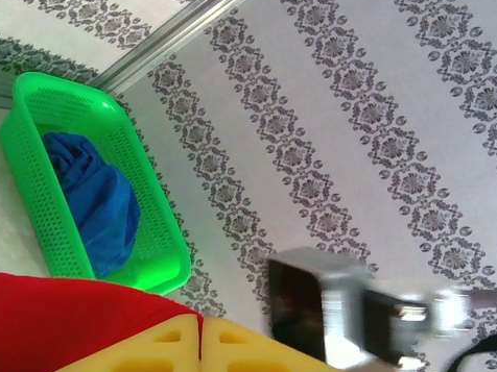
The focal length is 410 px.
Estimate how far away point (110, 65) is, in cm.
77.0
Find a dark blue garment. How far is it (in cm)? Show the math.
Position in the image: (100, 196)
Opposite edges: (76, 136), (126, 261)
Apparent size = sqrt((126 - 76)**2 + (261 - 136)**2) = 135 px
Real size ~ 22.3 cm
Depth = focal length * real size / apparent size = 410 * 22.3 / 135 = 67.7 cm
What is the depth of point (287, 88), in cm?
66.7
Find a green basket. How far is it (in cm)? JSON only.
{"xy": [49, 104], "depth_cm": 66.0}
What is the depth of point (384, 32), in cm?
60.0
